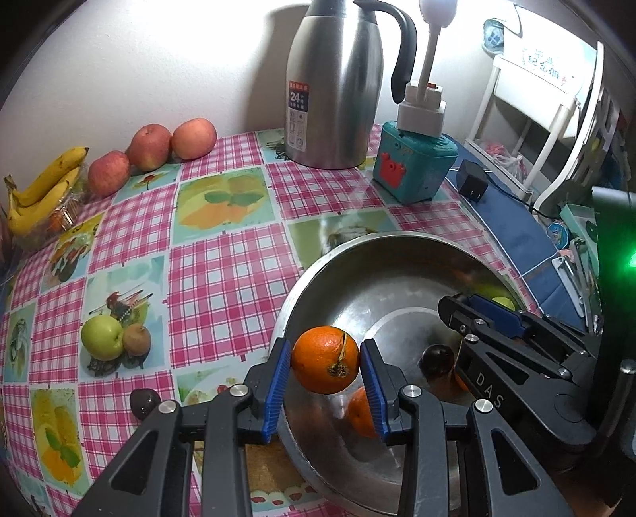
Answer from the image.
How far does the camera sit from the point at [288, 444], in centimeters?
11.4 cm.
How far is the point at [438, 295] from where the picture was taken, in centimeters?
21.3 cm.
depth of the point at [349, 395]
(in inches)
6.4 in.
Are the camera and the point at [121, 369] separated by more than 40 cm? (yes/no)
No.
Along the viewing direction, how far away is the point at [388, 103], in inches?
15.5 in.
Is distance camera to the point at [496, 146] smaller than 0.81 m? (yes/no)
Yes.
